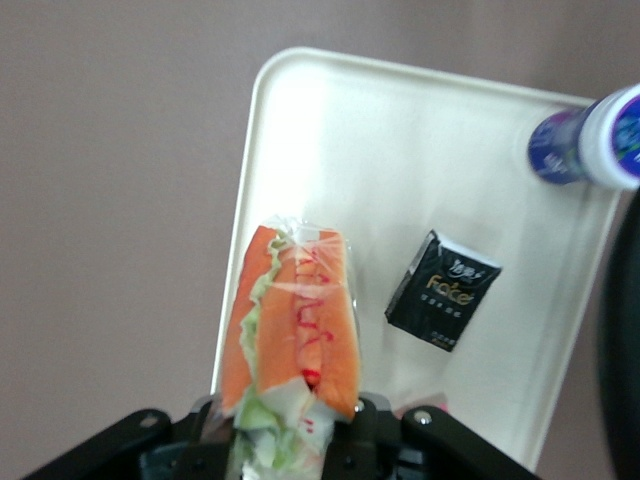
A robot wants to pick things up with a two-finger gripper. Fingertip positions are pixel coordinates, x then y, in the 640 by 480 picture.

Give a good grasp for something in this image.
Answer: [[381, 274], [479, 314]]

